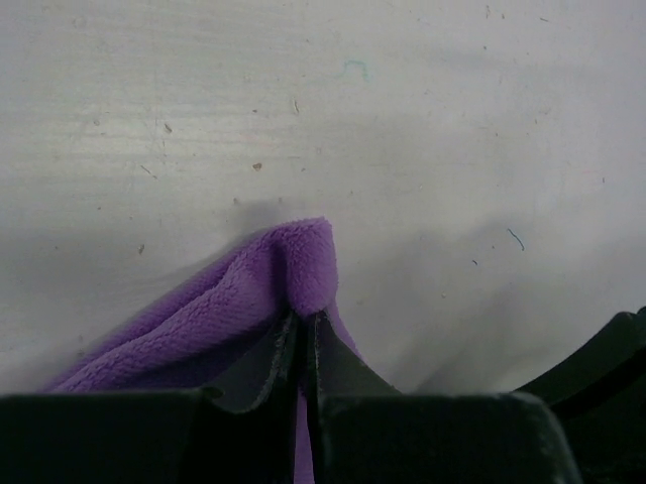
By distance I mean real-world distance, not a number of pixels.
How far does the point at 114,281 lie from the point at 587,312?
34.3 centimetres

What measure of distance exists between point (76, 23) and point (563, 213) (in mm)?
300

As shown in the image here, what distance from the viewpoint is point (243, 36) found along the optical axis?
0.14 m

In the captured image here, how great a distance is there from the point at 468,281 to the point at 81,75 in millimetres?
200

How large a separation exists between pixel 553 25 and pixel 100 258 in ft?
0.99

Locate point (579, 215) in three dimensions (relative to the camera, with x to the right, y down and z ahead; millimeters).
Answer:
(192, -23, 298)

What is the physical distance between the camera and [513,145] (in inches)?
9.49

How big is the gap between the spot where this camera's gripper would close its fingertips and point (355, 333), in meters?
0.04

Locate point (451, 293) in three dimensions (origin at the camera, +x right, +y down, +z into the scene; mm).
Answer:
(67, 27, 215)

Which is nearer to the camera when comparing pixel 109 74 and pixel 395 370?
pixel 109 74

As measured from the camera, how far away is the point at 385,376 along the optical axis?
190mm

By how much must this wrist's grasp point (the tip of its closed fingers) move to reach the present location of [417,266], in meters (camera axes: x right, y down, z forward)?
(0.052, -0.014, 0.050)

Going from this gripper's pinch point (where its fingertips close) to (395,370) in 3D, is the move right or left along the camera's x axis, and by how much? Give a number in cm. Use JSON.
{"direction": "right", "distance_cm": 4.1}

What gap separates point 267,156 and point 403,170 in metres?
0.07

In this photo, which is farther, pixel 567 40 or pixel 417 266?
pixel 567 40

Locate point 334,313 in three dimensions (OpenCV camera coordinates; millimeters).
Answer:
(2, 27, 159)

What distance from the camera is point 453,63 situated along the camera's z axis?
0.673ft

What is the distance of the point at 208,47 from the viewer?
133 millimetres

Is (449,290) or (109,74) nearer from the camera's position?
(109,74)

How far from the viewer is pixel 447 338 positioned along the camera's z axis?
8.49 inches

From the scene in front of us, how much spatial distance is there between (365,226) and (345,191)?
19 mm

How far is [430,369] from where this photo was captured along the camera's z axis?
0.687 ft

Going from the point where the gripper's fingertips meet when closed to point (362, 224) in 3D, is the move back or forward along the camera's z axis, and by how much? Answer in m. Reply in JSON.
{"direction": "forward", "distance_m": 0.028}

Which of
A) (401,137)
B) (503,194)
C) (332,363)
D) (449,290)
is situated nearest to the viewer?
(332,363)

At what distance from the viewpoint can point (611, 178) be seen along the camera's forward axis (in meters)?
0.33

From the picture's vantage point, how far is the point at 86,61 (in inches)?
4.46

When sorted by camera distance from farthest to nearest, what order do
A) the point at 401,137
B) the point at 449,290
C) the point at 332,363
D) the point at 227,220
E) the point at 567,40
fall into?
the point at 567,40 → the point at 449,290 → the point at 401,137 → the point at 227,220 → the point at 332,363
